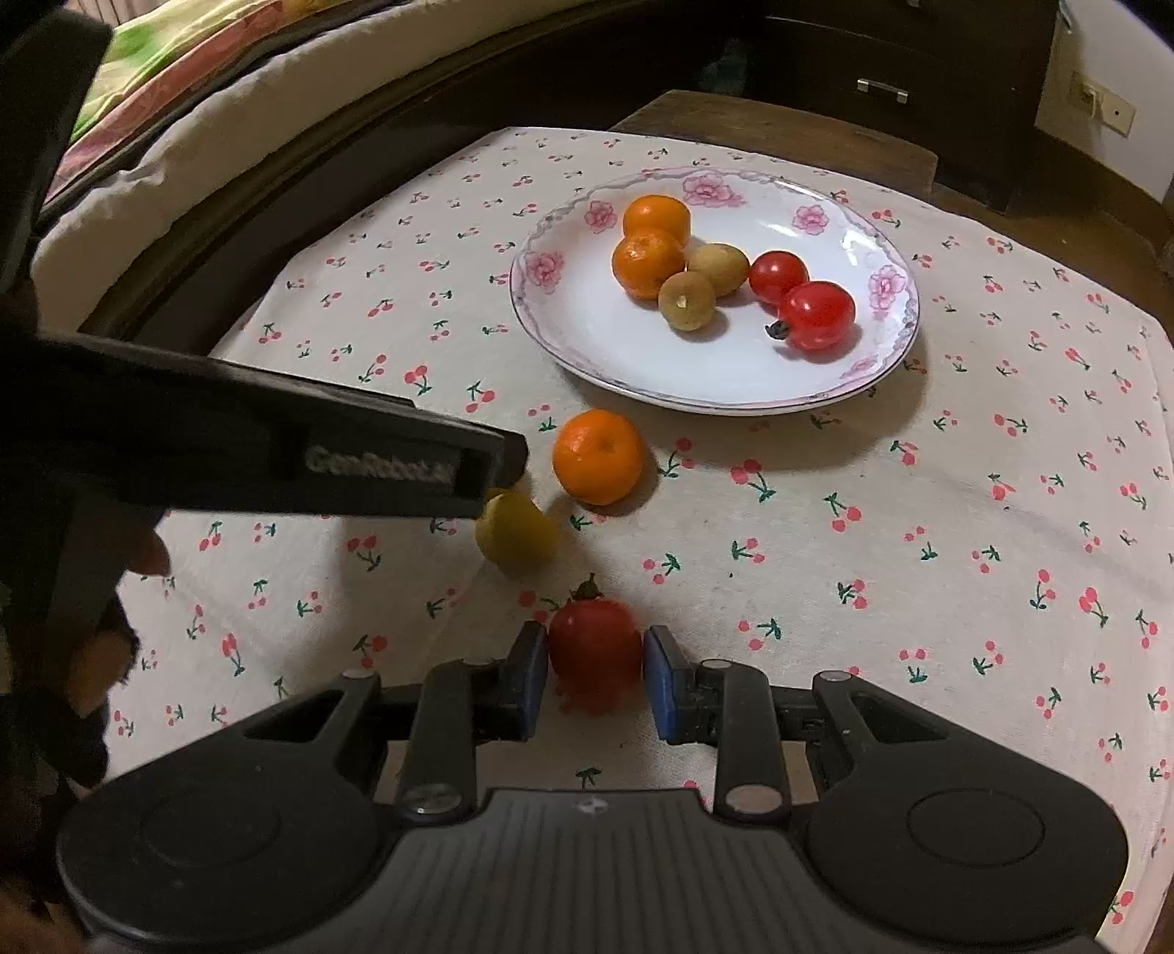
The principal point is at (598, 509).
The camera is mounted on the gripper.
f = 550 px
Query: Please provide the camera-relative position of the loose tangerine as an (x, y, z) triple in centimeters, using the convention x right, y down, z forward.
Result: (0.2, -1.9, 19.0)
